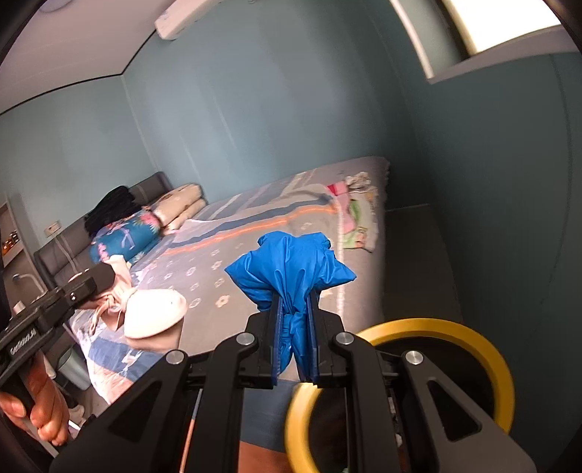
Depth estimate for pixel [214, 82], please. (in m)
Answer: 1.61
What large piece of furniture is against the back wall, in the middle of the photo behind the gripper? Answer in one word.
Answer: Bed
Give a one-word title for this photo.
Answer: Bedroom
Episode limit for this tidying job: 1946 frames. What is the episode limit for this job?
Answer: The episode limit is 1946 frames.
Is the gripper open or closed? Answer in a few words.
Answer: Closed on a blue item
